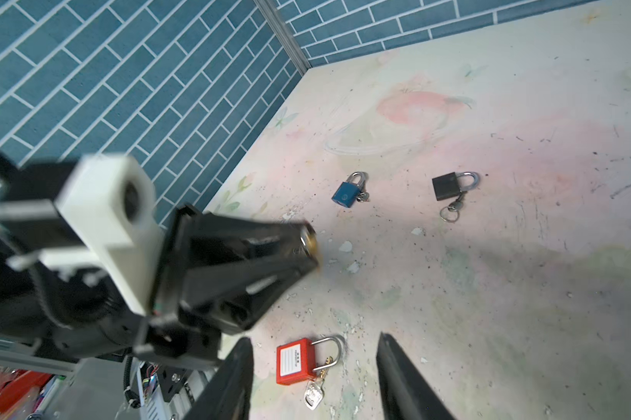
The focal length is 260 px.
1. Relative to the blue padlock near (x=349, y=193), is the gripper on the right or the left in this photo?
left
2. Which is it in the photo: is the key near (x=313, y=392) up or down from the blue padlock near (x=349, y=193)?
down
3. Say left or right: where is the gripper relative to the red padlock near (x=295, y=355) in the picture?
right
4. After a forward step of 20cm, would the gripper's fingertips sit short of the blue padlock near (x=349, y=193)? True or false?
true
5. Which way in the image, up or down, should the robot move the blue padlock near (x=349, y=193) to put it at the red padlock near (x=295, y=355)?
down
